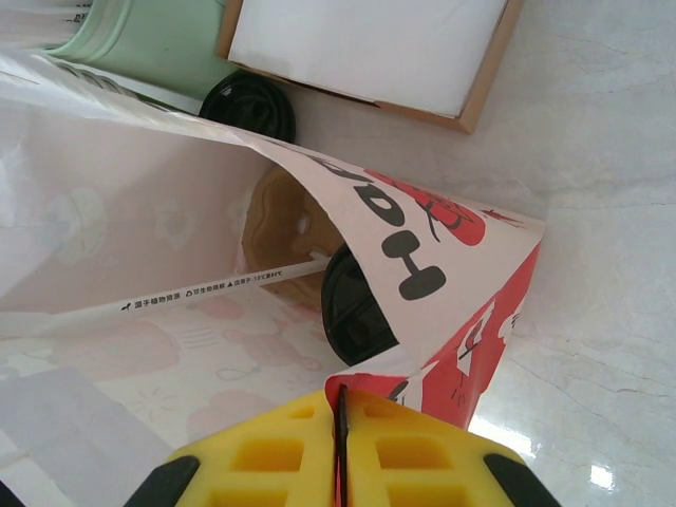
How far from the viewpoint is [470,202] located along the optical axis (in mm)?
300

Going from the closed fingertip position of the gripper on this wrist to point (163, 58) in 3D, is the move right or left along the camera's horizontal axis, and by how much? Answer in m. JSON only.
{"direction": "left", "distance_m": 0.128}

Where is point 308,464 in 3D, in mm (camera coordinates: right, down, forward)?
(-4, 31, 61)

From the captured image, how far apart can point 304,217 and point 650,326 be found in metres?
0.262

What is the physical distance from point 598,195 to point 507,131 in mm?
75

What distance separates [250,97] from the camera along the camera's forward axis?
0.360 metres

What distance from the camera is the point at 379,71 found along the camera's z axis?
28.9 cm

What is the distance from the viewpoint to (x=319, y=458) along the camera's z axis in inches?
2.44

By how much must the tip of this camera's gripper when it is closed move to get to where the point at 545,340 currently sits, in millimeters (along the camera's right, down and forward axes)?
(153, 27, 207)

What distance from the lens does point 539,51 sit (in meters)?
0.282

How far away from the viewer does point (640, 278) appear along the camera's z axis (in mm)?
270

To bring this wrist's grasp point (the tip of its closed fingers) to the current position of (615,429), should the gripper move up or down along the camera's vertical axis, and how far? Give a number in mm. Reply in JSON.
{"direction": "down", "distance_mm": 86}

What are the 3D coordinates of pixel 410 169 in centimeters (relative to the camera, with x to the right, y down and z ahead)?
(6.1, -6.8, 33.0)

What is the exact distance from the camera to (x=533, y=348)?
11.95 inches

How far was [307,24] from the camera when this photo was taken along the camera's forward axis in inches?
12.21

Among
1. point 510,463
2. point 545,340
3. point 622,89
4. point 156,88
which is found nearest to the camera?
point 510,463

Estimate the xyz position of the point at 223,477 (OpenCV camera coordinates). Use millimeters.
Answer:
(-15, 31, 58)

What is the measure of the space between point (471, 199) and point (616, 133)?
0.099m

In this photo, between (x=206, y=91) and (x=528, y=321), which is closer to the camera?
(x=528, y=321)

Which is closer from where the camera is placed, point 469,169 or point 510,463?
point 510,463

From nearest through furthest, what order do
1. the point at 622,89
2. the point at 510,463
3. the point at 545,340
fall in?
the point at 510,463
the point at 622,89
the point at 545,340

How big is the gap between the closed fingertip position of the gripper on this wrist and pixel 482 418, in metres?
0.277

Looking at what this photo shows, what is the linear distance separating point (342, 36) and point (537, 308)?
0.243m

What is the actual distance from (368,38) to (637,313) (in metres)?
0.262

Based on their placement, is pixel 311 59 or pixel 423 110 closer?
pixel 423 110

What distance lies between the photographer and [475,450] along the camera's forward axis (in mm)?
64

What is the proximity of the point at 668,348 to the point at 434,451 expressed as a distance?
11.25 inches
